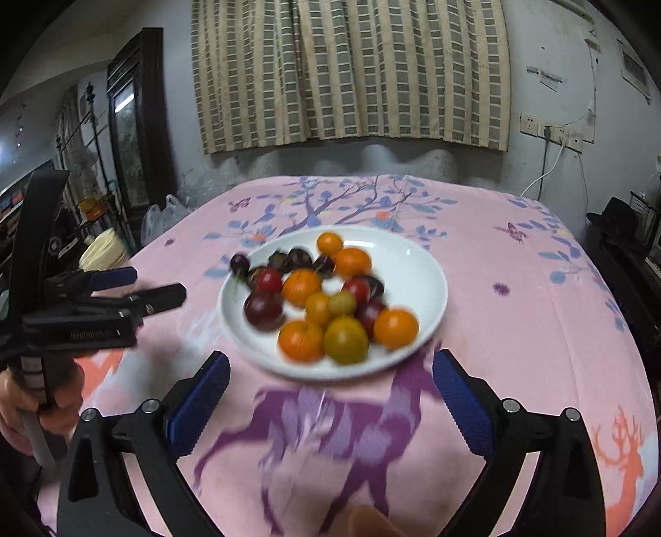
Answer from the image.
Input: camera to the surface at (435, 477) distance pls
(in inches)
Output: 5.2in.
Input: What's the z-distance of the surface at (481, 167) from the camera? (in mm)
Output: 840mm.
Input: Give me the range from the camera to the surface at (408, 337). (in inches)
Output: 7.3in.
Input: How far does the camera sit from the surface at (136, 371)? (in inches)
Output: 8.7in.
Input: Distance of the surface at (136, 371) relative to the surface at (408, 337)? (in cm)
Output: 29.9cm.
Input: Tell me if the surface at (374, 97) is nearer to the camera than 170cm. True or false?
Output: True.
